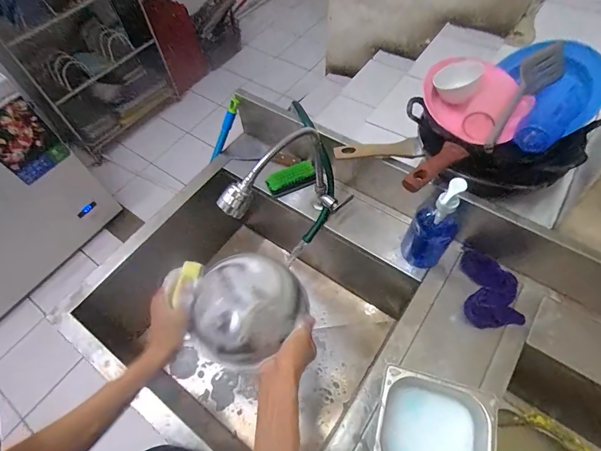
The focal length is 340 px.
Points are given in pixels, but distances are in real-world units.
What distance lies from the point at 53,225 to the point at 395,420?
182.8 cm

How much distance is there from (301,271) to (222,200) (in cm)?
55.0

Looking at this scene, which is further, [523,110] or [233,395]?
[233,395]

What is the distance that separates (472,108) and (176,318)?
0.646 metres

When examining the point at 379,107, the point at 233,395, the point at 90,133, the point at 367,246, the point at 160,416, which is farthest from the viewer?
the point at 90,133

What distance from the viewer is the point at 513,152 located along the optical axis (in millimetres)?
636

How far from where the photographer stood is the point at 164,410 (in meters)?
0.659

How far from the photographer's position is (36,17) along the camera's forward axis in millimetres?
1807

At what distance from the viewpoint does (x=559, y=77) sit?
65.9 centimetres

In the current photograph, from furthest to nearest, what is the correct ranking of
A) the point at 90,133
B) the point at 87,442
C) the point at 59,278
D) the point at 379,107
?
the point at 90,133
the point at 59,278
the point at 379,107
the point at 87,442

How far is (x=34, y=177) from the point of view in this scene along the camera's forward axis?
1.464 m

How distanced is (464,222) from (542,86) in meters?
0.302

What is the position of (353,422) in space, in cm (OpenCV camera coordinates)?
(9.8, 36.2, 63.5)

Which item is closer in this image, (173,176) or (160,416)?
(160,416)

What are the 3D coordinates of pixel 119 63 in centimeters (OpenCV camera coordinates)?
(-115.2, -102.7, 219.2)

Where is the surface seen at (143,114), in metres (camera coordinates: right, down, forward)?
(-1.103, -0.777, 2.413)

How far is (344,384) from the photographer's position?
0.941m

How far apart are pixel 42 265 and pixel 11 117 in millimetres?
760

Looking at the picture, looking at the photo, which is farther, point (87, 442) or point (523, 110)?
point (523, 110)

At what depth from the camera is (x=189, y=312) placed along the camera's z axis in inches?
20.22

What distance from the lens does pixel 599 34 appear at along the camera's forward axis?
113.2 centimetres

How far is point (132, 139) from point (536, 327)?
234.4 centimetres
